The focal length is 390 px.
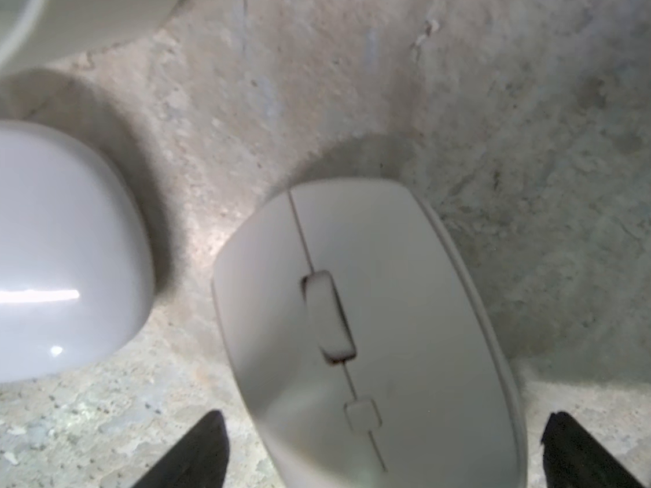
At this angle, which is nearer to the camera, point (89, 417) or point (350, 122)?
point (350, 122)

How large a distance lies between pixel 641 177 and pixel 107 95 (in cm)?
12.2

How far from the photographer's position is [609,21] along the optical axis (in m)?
0.069

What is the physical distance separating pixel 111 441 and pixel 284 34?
0.130 metres

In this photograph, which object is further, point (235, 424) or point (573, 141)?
point (235, 424)

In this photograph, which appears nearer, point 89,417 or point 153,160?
point 153,160

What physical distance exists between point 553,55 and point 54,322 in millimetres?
126

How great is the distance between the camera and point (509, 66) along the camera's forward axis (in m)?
0.075

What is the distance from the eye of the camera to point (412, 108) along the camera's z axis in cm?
8.2

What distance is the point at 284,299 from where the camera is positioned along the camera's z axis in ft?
0.260

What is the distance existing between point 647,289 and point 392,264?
7.1cm

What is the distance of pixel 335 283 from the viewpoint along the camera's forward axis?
0.076 m

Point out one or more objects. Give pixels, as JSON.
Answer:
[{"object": "whitish matte oval mouse", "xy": [374, 352]}]

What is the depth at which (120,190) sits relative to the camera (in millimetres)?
97

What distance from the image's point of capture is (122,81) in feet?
0.295

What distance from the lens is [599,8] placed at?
0.225 ft

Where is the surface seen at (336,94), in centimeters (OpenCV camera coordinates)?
(0.3, -3.1, 8.3)

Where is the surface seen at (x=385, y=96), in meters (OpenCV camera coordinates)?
(0.013, -0.030, 0.082)
